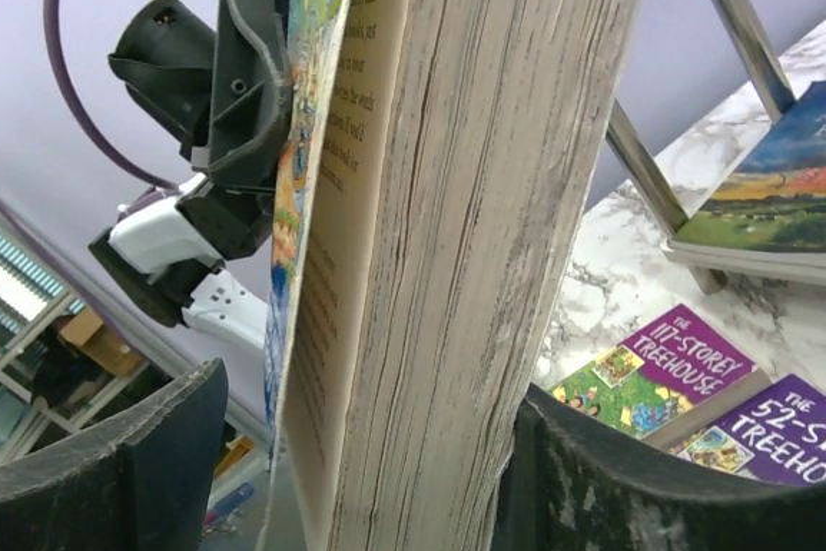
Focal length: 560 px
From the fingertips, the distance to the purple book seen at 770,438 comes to 370mm.
